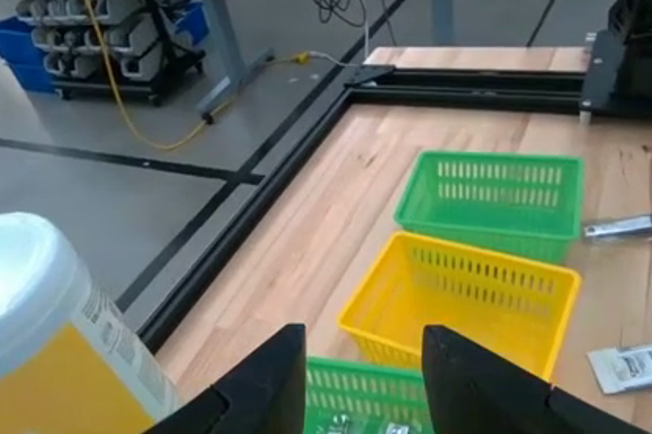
Turning the photo upside down by flipping it top to bottom, on which side would the yellow bin seen at [499, 296] appear, left or right? Right.
Which half of a mirrored copy of this photo contains the part of the yellow bin seen at [499, 296], right or left? Left.
Which way should a virtual pan shift the view, right or left, so that the green bin seen at [489, 201] drifts toward the edge? Left.
